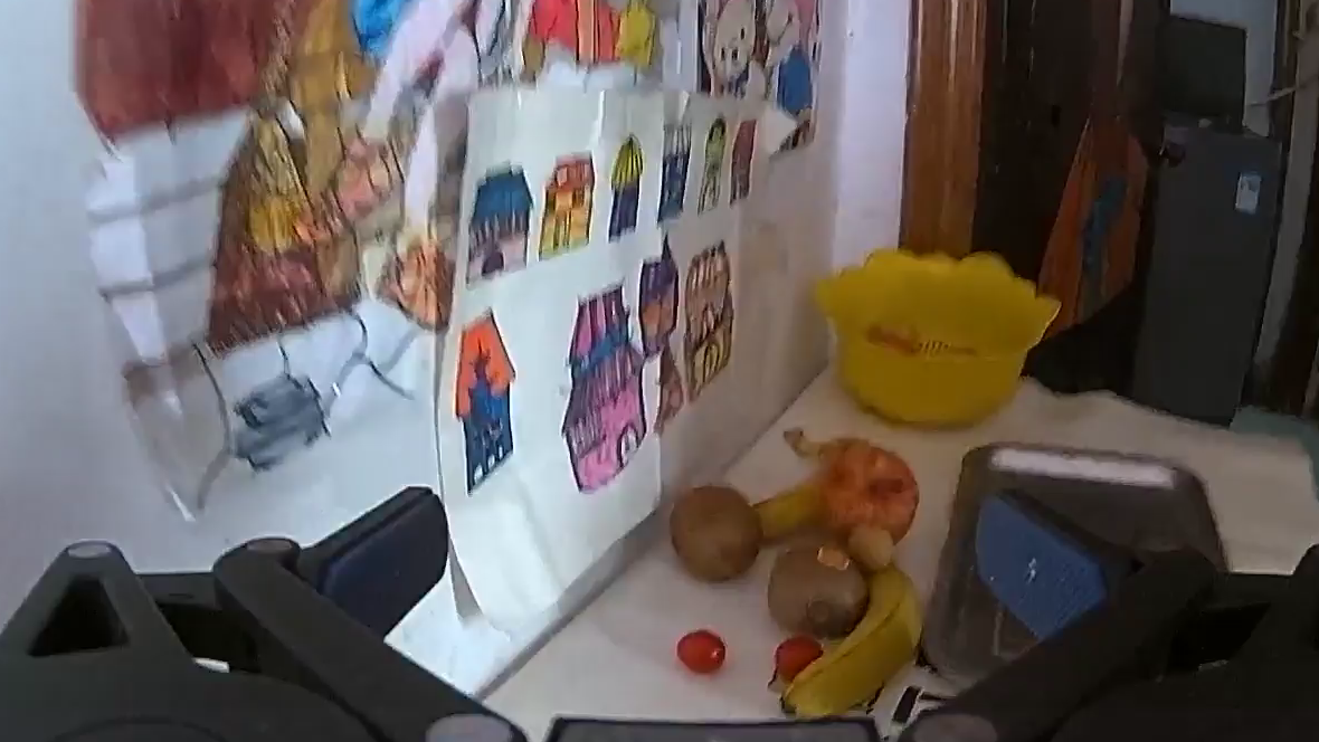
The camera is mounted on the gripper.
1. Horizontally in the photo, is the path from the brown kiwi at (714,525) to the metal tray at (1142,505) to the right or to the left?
right
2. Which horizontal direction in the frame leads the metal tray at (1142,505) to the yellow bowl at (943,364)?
left
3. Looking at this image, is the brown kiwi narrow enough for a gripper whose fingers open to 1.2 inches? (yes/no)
no
